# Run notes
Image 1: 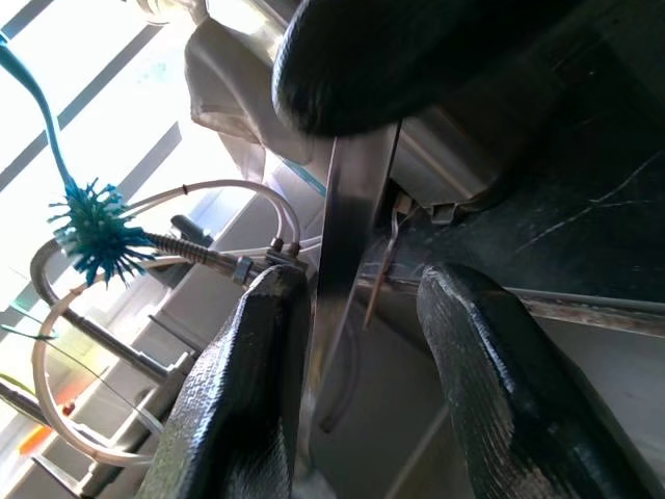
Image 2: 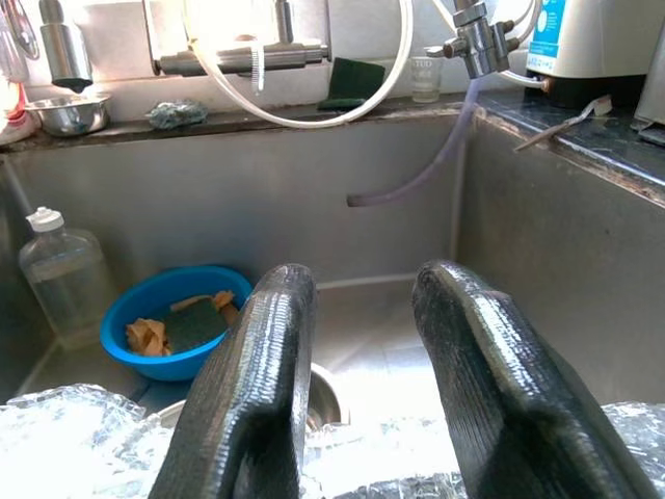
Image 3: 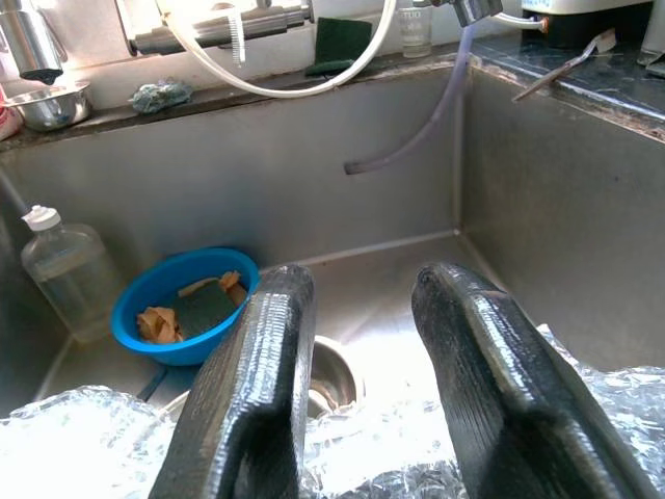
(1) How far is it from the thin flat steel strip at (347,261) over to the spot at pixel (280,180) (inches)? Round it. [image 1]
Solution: 17
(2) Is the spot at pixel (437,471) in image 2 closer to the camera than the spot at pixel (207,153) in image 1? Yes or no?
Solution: Yes
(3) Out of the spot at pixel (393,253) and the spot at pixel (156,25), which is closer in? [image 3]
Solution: spot at pixel (156,25)
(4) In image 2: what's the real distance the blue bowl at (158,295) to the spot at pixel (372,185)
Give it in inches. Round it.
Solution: 11
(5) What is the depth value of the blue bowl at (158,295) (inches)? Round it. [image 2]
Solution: 19
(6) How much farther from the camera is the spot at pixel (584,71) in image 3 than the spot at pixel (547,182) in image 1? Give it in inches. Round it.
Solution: 3
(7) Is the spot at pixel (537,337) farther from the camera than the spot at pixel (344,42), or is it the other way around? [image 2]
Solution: spot at pixel (344,42)
